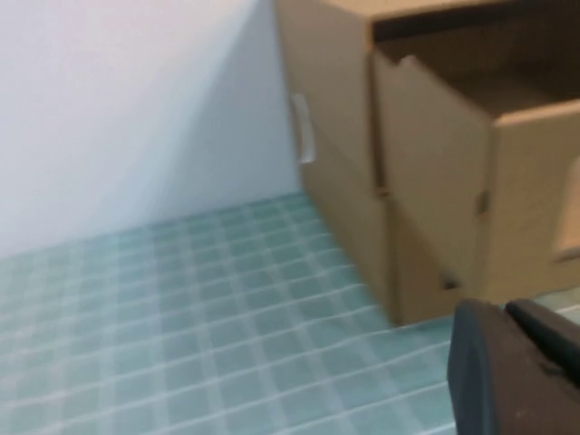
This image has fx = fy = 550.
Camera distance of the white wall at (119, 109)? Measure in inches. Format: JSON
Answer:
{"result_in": 26.6}
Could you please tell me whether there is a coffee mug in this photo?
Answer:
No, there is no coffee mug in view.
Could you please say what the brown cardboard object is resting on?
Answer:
The brown cardboard object is resting on a pale green surface marked with a grid of white lines.
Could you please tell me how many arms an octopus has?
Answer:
Eight arms
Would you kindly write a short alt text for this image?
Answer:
A brown cardboard structure stands on a pale green surface with a white grid, in front of a plain pale wall.
